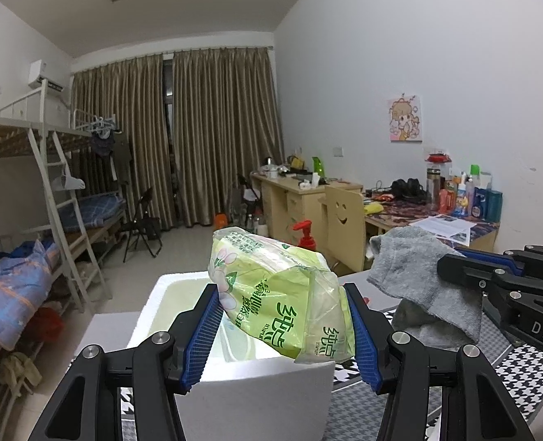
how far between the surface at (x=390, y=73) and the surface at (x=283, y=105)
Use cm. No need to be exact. 232 cm.
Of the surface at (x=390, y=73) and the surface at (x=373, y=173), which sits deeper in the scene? The surface at (x=373, y=173).
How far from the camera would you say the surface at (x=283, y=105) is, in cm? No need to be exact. 352 cm.
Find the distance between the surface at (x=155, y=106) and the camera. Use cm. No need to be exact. 319 cm.
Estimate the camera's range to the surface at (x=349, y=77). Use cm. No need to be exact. 189 cm.
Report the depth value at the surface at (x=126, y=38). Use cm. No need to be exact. 264 cm.
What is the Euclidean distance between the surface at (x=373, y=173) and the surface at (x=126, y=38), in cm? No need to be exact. 396 cm.
